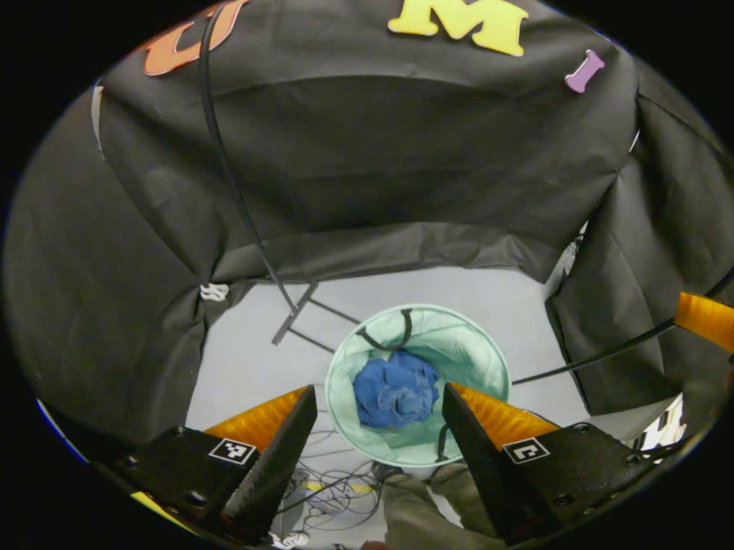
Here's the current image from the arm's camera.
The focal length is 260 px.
(1) I'd like the distance from the camera to the surface at x=264, y=371.
[a] 48.1 cm
[b] 78.4 cm
Solution: [b]
(2) What's the z-distance of the surface at x=299, y=168 from the camera?
[a] 59.8 cm
[b] 37.1 cm
Solution: [a]
(3) Estimate the camera's range to the surface at x=226, y=113.
[a] 39.7 cm
[b] 161.0 cm
[c] 80.0 cm
Solution: [a]
(4) For this image, is the camera closer to the surface at x=341, y=320 or not, when compared with the surface at x=453, y=267?
[a] Yes
[b] No
Solution: [a]
(5) Checking: how far is the surface at x=551, y=312 from my camera right now?
[a] 52.2 cm
[b] 175.0 cm
[c] 95.6 cm
[d] 28.5 cm
Solution: [c]
(6) Give me the range from the camera to the surface at x=578, y=382.
[a] 133.5 cm
[b] 76.5 cm
Solution: [b]
